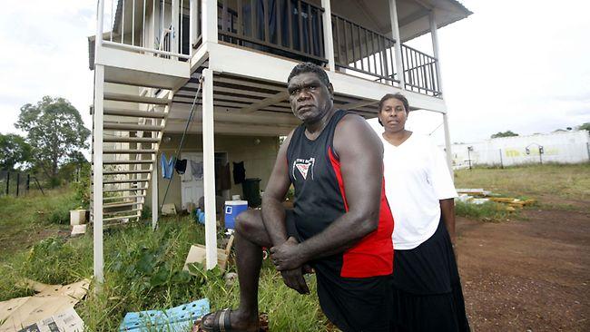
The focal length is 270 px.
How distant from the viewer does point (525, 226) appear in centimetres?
598

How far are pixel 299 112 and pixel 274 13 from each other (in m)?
3.49

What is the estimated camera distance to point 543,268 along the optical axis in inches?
142

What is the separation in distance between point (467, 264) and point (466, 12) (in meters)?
5.64

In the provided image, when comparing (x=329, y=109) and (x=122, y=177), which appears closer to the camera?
(x=329, y=109)

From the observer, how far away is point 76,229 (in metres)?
5.99

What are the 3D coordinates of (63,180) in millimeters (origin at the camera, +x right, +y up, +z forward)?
(-16639, -1013, 19625)

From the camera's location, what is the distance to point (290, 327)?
2039 millimetres

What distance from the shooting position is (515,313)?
256 cm

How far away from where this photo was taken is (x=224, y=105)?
5.36 meters

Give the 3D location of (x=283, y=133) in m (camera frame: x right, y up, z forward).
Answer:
(-0.35, 1.00, 8.45)

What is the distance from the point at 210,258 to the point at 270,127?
4887 mm

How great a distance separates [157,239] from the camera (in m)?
4.05

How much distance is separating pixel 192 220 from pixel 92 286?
9.19 ft

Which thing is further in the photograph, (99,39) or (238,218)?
(99,39)

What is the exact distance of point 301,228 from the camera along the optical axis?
116 centimetres

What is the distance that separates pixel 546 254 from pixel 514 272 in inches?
48.8

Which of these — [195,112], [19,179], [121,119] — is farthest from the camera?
[19,179]

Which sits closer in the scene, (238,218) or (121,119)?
(238,218)

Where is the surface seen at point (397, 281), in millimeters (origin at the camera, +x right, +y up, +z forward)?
(599, -679, 1600)

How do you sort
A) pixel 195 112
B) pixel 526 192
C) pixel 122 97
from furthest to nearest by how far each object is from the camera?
1. pixel 526 192
2. pixel 195 112
3. pixel 122 97

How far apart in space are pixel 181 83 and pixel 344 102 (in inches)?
124

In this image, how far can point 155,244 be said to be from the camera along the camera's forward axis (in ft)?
12.8
